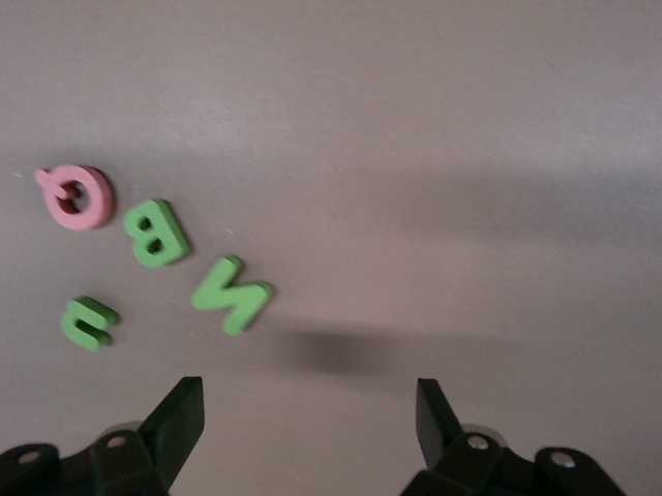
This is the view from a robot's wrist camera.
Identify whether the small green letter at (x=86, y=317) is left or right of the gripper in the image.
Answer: left
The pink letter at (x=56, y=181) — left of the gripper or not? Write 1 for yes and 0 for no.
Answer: 1
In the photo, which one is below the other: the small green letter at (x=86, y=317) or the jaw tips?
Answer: the jaw tips
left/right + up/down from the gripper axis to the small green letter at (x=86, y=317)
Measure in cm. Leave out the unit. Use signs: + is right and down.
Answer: [-12.3, -2.3]
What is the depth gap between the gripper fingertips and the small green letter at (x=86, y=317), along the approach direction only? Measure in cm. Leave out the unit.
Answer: 5.1
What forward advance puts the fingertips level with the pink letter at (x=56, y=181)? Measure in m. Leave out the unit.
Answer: 0.043
